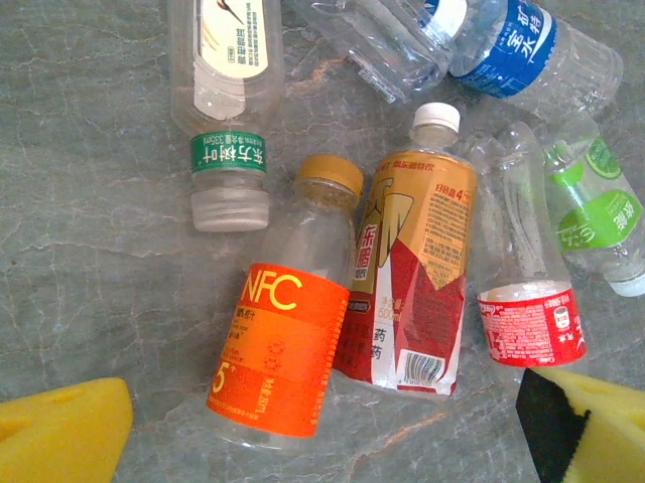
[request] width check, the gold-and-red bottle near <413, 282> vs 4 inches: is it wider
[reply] no
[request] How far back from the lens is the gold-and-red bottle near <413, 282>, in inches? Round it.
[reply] 8
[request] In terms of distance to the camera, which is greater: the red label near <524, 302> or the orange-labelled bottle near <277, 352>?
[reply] red label
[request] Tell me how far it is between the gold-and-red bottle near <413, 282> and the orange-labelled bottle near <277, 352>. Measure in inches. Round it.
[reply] 3
